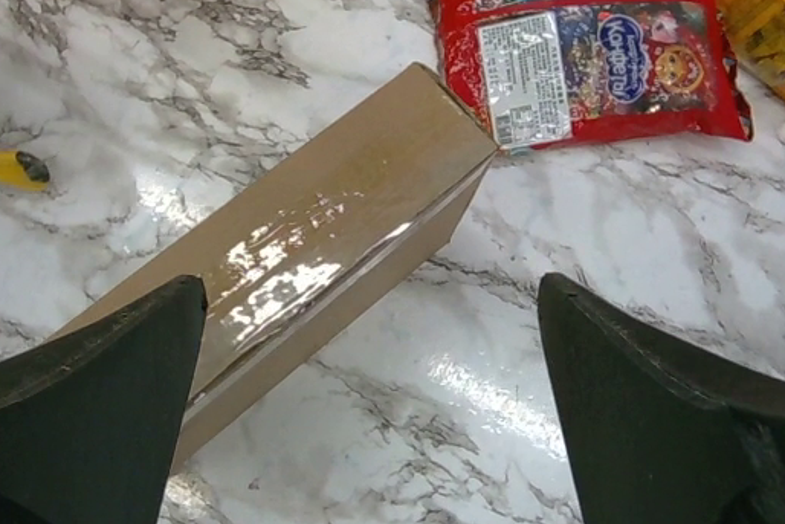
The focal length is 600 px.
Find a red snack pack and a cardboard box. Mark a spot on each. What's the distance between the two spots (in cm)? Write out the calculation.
Red snack pack: pixel (581, 31), depth ≈ 46.4 cm
Cardboard box: pixel (347, 217), depth ≈ 27.1 cm
Offset in the image plane ≈ 21.9 cm
Depth offset = 46.4 − 27.1 = 19.3 cm
Total distance = √(offset in the image plane² + depth offset²) = √(21.9² + 19.3²) = 29.2 cm
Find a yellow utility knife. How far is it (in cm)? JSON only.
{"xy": [17, 168], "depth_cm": 43.4}
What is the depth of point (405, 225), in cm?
27.1
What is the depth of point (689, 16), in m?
0.467
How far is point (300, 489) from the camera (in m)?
0.405
